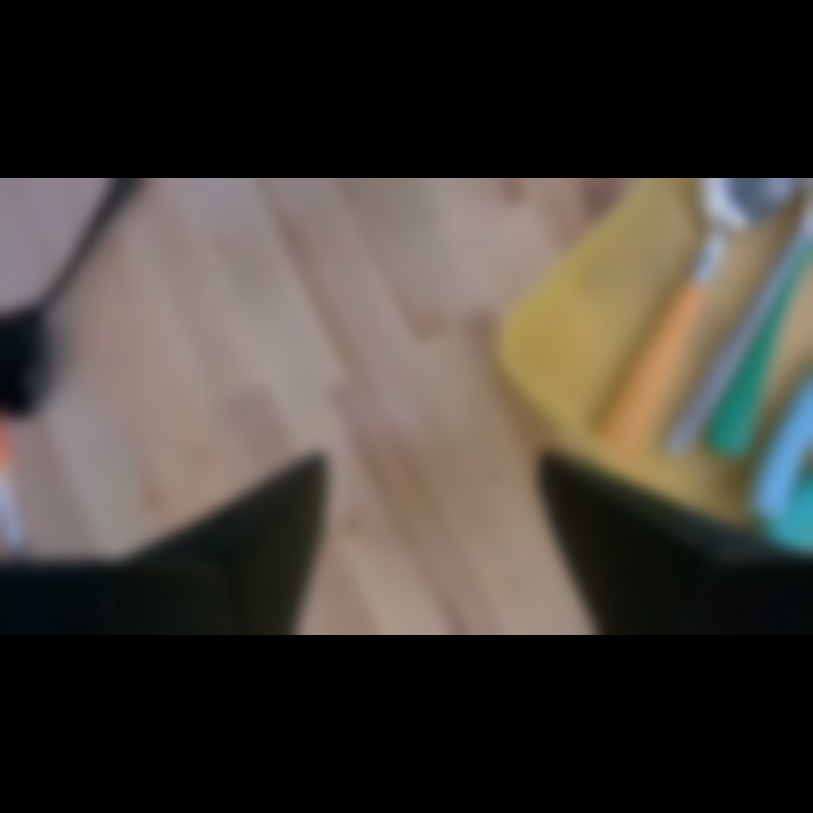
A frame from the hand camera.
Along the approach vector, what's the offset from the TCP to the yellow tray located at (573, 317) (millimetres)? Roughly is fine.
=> 125 mm
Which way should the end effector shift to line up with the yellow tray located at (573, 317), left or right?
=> Right
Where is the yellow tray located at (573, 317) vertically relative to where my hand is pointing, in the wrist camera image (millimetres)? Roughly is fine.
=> Up 22 mm
